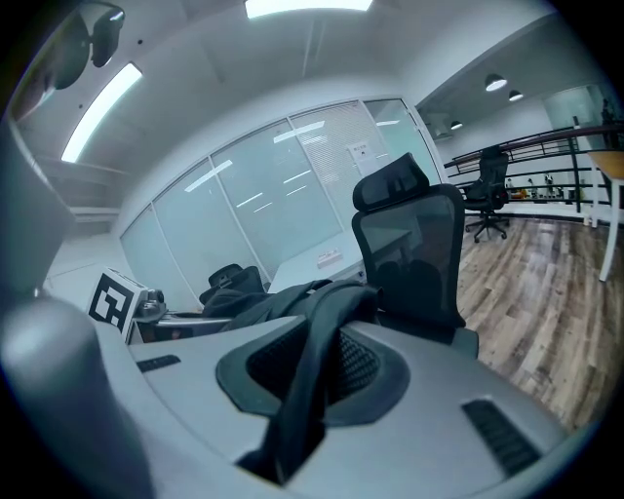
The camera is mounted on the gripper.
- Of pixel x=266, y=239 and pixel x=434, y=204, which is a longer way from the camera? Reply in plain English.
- The more distant is pixel x=266, y=239.
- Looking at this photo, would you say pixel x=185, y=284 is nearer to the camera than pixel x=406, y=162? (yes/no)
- no
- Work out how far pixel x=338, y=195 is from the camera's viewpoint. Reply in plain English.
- Its depth is about 1.71 m.
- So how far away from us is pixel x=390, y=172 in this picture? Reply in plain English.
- Approximately 0.52 m.
